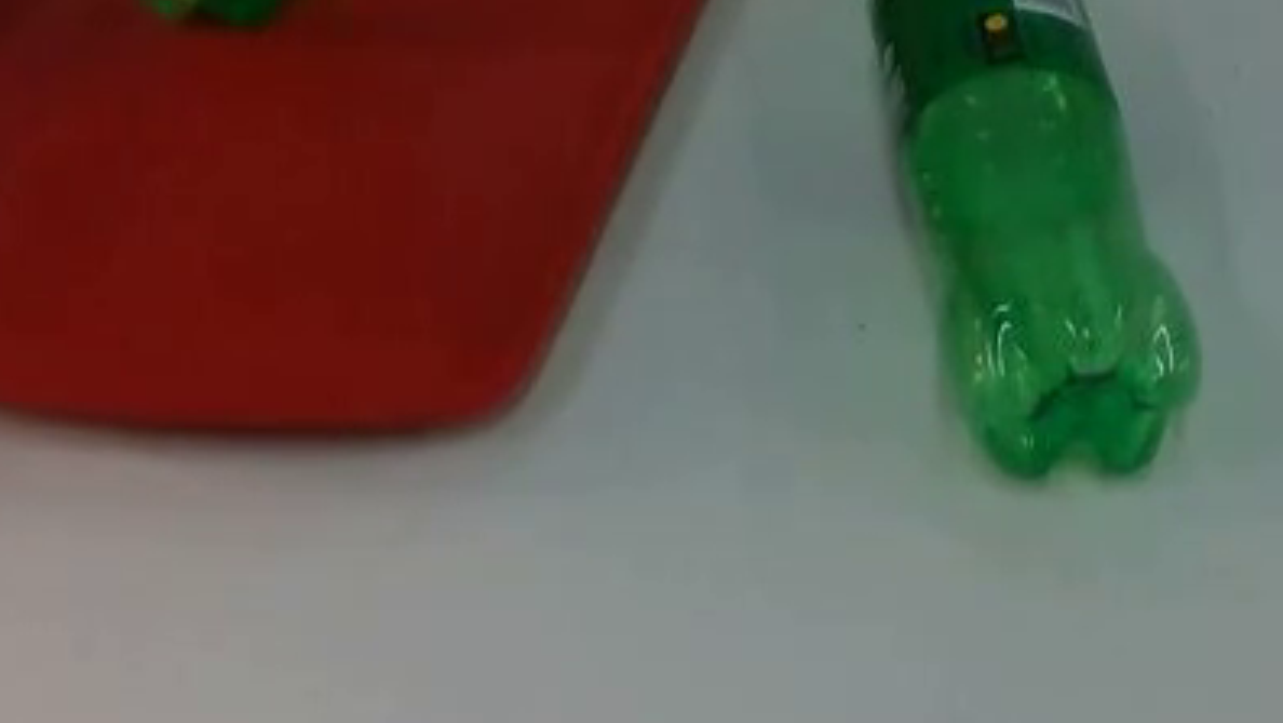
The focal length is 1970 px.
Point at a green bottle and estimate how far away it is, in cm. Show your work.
Location: (1067, 322)
Opposite edges: (912, 184), (1120, 112)
Size in pixels = √((1120 - 912)² + (184 - 112)²) = 220 px
Physical size ≈ 5.7 cm
Distance from the camera = focal length × physical size / size in pixels = 1970 × 5.7 / 220 = 51.0 cm
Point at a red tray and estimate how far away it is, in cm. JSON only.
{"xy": [325, 222], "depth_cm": 55.8}
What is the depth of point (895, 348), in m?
0.525
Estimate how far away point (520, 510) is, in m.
0.494
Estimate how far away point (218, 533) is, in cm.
49.2
